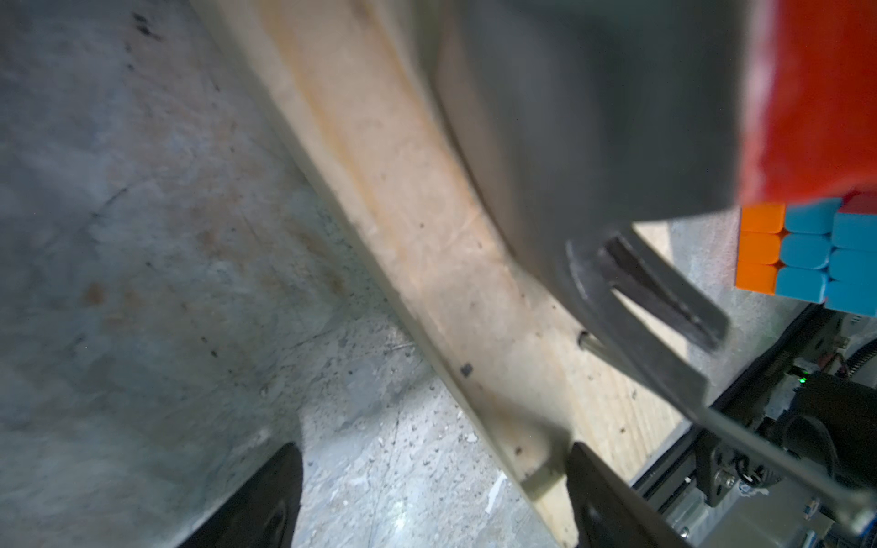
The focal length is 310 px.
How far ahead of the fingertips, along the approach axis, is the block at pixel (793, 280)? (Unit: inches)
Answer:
approximately 3.7 in
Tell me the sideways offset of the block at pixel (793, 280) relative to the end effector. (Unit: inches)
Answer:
right by 8.1 in
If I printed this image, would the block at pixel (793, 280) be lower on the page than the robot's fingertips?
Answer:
no
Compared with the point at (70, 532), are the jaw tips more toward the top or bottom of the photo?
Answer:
top
